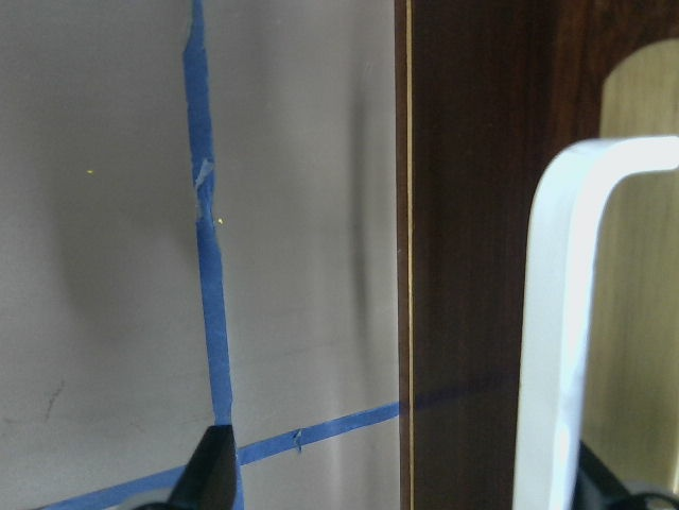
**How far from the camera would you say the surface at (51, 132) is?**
7.5 in

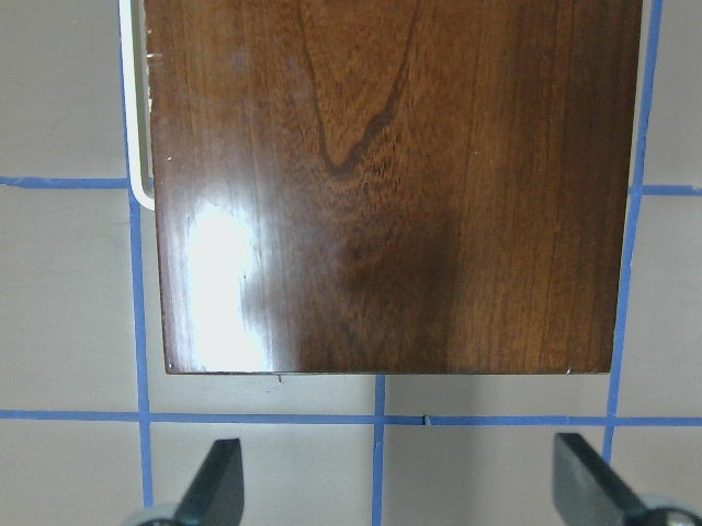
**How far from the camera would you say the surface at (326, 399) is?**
20.5 in

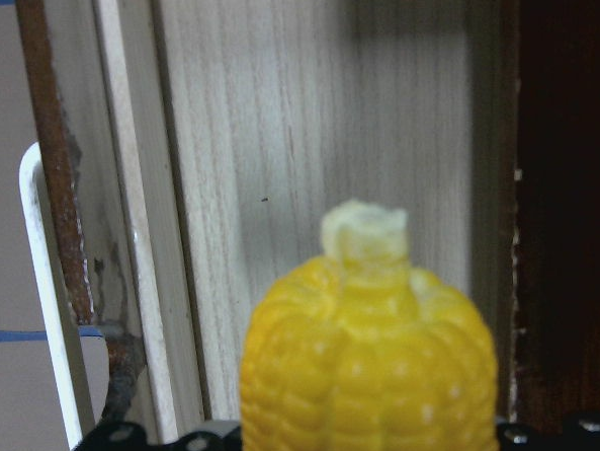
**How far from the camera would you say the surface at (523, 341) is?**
5.4 in

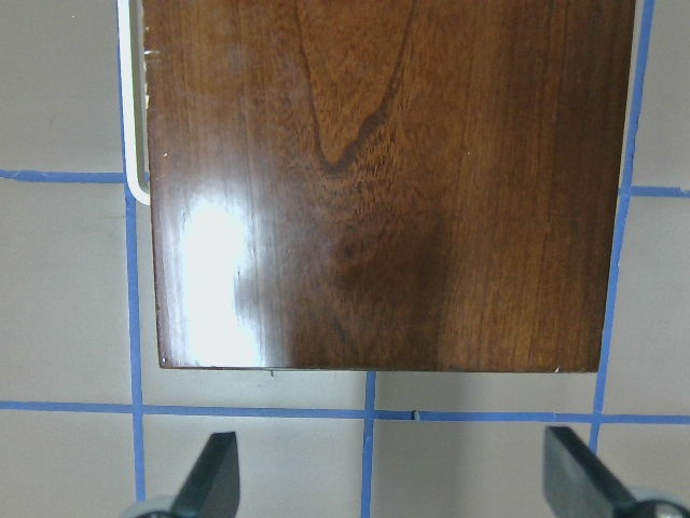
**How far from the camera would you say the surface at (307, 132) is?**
10.7 in

